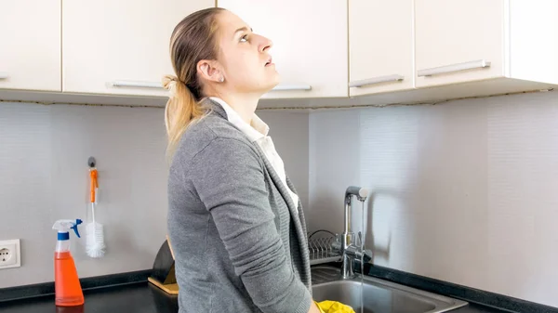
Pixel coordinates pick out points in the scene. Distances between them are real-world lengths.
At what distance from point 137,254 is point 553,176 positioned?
1327 mm

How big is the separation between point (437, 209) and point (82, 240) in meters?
1.15

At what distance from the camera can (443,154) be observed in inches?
68.6

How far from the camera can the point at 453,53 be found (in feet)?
4.24

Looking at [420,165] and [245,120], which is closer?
[245,120]

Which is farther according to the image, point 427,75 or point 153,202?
point 153,202

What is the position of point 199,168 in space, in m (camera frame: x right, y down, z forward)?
(-0.13, 0.02, 0.90)

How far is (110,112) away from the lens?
1.89 meters

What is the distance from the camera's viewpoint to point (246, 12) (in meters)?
1.69

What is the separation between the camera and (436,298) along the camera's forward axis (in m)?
1.69

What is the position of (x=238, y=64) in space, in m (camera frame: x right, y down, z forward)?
(-0.08, -0.18, 1.10)

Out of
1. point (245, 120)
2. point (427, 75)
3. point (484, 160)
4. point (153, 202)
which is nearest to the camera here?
point (245, 120)

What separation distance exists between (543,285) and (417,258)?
17.0 inches

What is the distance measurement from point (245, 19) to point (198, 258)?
935mm

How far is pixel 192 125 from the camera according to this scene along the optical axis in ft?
3.16

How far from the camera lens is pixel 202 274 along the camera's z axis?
0.96 meters

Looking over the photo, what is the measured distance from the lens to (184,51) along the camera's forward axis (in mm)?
1099

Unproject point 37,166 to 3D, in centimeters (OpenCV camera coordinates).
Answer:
(-76, 3, 178)

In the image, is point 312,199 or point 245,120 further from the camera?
point 312,199

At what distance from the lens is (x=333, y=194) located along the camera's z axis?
85.8 inches

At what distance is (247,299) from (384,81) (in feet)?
2.42

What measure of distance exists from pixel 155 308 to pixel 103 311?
148mm

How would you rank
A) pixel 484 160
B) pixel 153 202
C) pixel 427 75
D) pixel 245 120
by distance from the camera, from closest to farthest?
pixel 245 120
pixel 427 75
pixel 484 160
pixel 153 202
